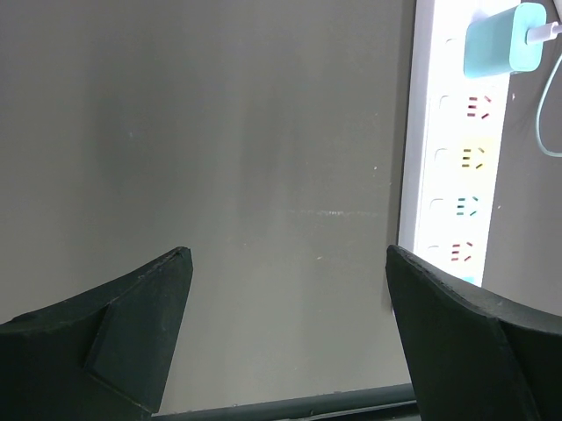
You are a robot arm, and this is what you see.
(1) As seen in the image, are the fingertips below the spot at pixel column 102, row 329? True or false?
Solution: False
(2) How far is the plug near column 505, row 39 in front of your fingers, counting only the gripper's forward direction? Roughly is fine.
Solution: 16 cm
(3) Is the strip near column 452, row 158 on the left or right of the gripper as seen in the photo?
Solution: Right
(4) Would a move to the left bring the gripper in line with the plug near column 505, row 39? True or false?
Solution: False
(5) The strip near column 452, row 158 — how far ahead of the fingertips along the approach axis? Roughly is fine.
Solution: 13 cm
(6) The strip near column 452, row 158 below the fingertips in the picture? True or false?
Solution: False
